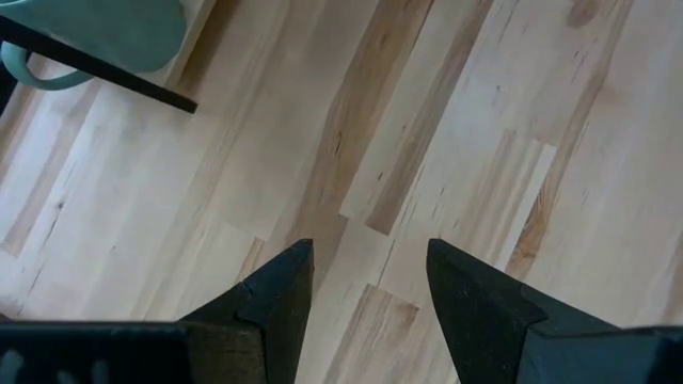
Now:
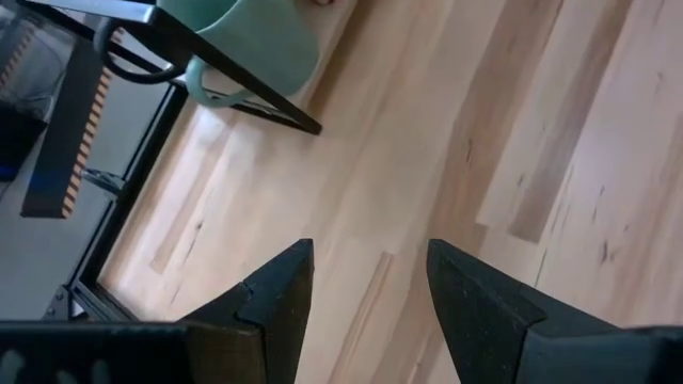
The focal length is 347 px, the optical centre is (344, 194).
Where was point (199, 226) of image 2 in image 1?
[59, 205]
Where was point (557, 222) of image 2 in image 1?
[405, 216]
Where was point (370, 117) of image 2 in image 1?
[247, 99]
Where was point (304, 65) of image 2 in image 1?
[167, 41]
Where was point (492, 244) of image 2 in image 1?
[351, 235]
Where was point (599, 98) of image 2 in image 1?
[450, 105]
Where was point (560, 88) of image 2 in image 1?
[421, 90]
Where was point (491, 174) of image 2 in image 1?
[356, 168]
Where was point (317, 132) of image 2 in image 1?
[191, 110]
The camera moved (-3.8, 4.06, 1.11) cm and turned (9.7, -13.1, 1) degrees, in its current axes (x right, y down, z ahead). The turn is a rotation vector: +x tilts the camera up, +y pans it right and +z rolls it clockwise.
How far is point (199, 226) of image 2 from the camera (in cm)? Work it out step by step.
In image 1: (59, 205)
Lens distortion: small
Without the rotation = (59, 205) rotated by (-9.7, 13.1, -1) degrees = (169, 263)
Parallax in y = 263 − 226 = 37 px
Pixels from centre = 263 − 194 = 69 px
Depth = (focal length × move down − pixels from centre × move ahead) ÷ parallax = (347 × 4.06 − 69 × 1.11) ÷ 37 = (1408.82 − 76.59) ÷ 37 = 1332.23 ÷ 37 = 36.0 cm
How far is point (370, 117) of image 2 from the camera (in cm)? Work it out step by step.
In image 1: (247, 99)
Lens distortion: small
Without the rotation = (247, 99) rotated by (-9.7, 13.1, -1) degrees = (329, 163)
Parallax in y = 163 − 117 = 46 px
Pixels from centre = 163 − 194 = -31 px
Depth = (focal length × move down − pixels from centre × move ahead) ÷ parallax = (347 × 4.06 − (-31) × 1.11) ÷ 46 = (1408.82 − (-34.41)) ÷ 46 = 1443.23 ÷ 46 = 31.4 cm
